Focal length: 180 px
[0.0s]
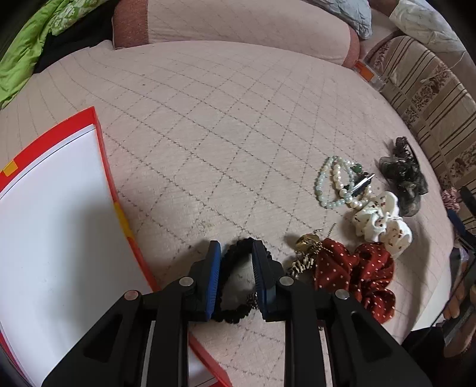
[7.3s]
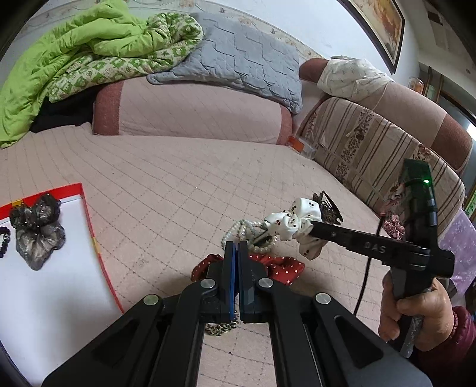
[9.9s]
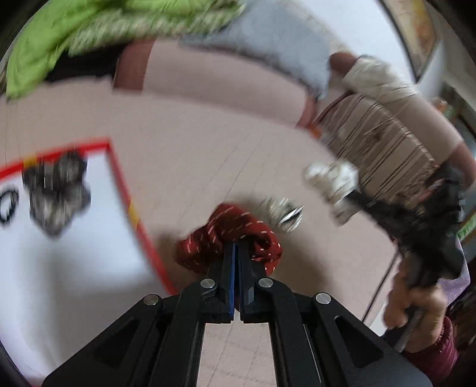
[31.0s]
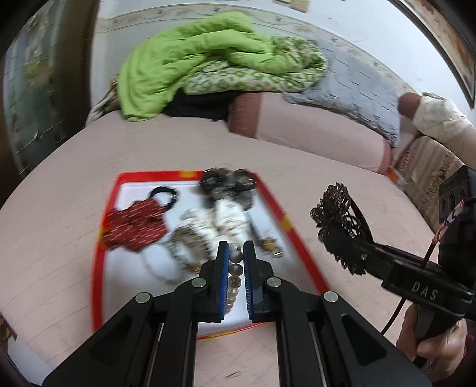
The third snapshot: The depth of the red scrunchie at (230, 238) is twelve centimetres.
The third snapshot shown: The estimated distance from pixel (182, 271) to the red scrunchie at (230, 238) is nine centimetres.
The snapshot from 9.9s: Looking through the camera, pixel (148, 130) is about thirty centimetres away.
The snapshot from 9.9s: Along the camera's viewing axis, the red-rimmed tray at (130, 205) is sixteen centimetres out.
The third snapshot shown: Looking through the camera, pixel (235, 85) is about fifty-one centimetres away.
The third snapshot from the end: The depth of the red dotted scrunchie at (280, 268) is thirteen centimetres.
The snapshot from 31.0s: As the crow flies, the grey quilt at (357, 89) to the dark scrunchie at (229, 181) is seventy-four centimetres.
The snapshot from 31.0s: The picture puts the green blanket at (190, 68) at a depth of fifty-three centimetres.
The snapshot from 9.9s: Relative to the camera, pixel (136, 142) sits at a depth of twenty-six centimetres.
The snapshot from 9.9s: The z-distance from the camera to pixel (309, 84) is sixty-two centimetres.
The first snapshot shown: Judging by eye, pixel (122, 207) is twelve centimetres from the camera.
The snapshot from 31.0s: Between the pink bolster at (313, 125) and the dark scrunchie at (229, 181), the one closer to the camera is the dark scrunchie.
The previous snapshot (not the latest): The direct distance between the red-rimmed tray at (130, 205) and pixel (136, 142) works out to sixteen centimetres.
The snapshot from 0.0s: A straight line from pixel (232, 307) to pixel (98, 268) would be ten centimetres long.
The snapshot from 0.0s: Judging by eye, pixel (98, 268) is nine centimetres from the camera.
